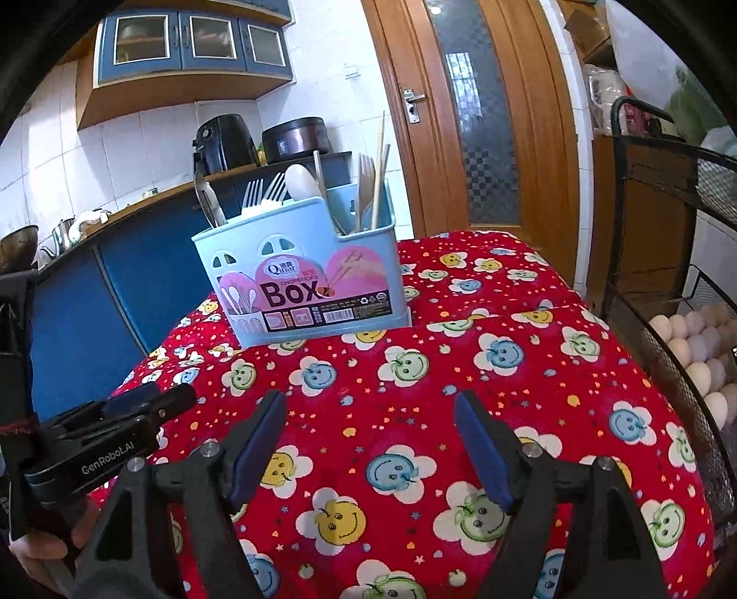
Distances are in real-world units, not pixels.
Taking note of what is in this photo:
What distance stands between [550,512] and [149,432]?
16.7cm

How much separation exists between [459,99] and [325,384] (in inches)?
53.43

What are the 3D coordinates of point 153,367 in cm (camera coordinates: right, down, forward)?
(-29.0, 6.3, 29.5)

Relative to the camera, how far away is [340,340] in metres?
0.250

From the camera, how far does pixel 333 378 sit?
0.730 feet

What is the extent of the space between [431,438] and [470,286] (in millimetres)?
210

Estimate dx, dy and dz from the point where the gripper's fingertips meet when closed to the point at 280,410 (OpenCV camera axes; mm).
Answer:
(-37, -1, -24)

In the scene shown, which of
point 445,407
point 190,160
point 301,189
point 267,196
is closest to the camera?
point 445,407

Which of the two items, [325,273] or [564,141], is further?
[564,141]

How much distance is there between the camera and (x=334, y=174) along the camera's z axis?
1.220 metres

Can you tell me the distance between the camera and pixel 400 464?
0.147 meters

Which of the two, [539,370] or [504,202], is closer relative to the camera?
[539,370]

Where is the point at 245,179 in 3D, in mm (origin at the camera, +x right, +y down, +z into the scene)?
(-395, -449, 759)

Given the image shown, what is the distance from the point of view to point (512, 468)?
0.217ft

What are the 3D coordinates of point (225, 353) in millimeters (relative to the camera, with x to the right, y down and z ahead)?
(-165, 38, 293)

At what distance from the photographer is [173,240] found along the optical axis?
572 mm

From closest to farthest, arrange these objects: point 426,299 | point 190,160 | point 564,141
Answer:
point 426,299 → point 564,141 → point 190,160

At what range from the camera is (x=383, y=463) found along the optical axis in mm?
150

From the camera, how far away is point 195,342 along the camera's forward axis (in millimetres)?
350

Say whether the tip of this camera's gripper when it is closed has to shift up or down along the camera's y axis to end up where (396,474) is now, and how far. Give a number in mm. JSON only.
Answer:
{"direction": "down", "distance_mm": 50}

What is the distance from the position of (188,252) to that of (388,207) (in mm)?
628

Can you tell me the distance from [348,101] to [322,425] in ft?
4.954

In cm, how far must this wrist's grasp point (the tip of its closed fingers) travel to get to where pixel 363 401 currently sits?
7.1

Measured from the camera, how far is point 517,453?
7.1 cm

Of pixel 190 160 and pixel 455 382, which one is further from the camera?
pixel 190 160

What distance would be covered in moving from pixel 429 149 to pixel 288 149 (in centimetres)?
65.7

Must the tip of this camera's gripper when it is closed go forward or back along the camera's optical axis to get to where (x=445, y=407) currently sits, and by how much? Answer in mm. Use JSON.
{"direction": "forward", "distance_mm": 45}
